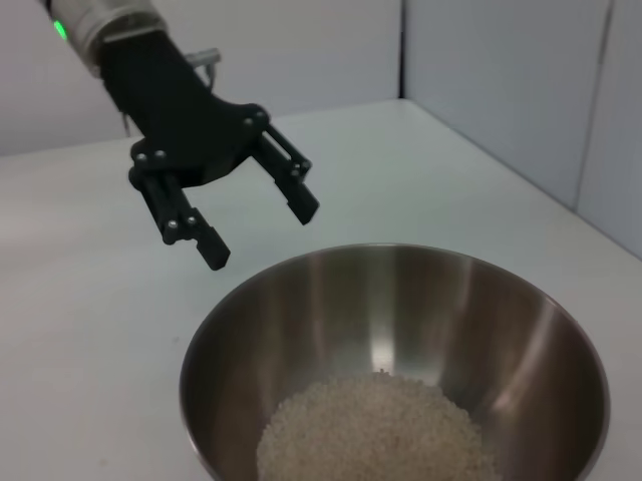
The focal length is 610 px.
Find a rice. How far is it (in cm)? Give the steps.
Position in the image: (376, 426)
Edge pixels: (266, 425), (477, 425)
Apparent size = 477 - 266 = 211 px
Real size: about 13.2 cm
Depth = focal length * real size / apparent size = 610 * 13.2 / 211 = 38.2 cm
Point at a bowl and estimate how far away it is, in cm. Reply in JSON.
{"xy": [522, 330], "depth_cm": 36.9}
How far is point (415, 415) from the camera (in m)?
0.403
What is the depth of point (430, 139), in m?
0.798
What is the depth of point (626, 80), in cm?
51.8
